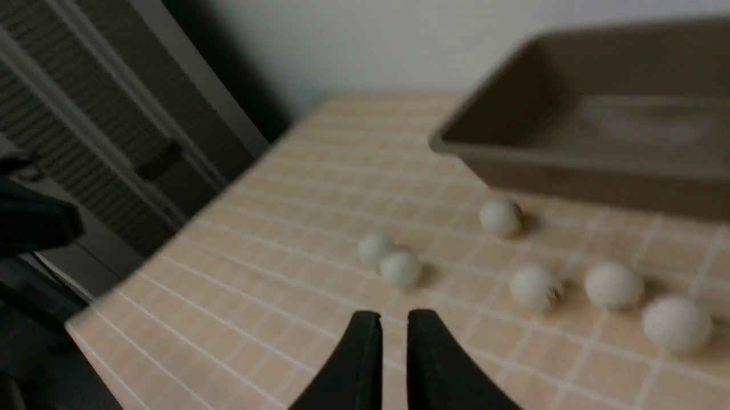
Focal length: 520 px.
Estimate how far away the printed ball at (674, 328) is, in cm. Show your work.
True span ≈ 3.6 cm
Endpoints: (663, 348), (691, 299)
Span in pixels = √((691 - 663)² + (348 - 299)²) = 56 px
Depth = focal length · true span / span in pixels = 520 · 3.6 / 56 = 33.4 cm
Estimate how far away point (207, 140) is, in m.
1.070
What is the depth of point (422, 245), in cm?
54.3
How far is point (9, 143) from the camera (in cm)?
82.7
